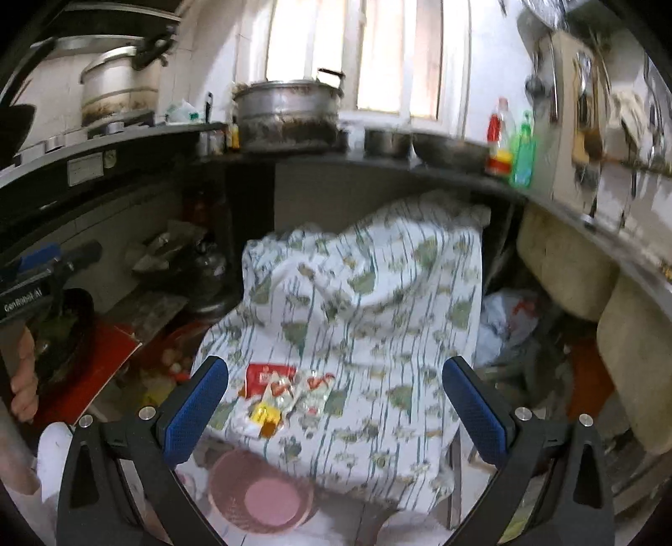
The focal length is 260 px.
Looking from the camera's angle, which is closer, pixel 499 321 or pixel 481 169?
pixel 481 169

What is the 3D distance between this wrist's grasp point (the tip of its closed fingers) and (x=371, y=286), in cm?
43.8

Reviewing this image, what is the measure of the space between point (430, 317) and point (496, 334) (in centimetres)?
24.9

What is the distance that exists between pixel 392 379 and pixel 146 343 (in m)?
0.693

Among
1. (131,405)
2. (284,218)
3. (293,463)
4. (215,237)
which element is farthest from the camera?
(284,218)

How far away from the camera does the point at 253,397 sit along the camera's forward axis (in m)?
0.490

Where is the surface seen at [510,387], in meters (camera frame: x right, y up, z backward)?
(0.573, -0.345, -0.659)

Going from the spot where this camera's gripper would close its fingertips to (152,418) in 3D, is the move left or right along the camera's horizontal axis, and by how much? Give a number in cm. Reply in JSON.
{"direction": "left", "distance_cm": 6.2}

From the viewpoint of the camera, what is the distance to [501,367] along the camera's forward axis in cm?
67.0

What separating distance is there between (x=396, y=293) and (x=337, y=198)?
1.703 ft

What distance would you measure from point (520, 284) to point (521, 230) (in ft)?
0.862

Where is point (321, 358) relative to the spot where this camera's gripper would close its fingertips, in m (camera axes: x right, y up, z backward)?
(-0.037, -0.153, -0.495)

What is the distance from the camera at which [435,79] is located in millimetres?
732

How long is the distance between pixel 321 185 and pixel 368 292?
53.1 centimetres

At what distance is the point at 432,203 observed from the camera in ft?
2.054

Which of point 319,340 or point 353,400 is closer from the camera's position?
point 353,400

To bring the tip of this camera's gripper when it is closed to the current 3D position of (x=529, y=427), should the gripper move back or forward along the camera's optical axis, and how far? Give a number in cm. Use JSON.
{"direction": "back", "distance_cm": 7.4}

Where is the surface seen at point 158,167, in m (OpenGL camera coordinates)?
(-0.385, 0.248, -0.419)

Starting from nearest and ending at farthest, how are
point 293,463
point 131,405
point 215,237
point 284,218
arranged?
1. point 293,463
2. point 131,405
3. point 215,237
4. point 284,218

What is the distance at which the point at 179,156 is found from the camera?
48.5 centimetres

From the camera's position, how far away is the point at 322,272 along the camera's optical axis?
0.526m

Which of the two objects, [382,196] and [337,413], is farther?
[382,196]

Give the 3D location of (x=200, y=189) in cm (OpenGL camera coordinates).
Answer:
(-54.0, 37.2, -88.1)

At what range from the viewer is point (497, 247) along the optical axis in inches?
22.51

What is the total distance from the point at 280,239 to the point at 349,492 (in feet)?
2.400

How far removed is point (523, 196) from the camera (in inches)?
17.51

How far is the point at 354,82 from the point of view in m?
0.781
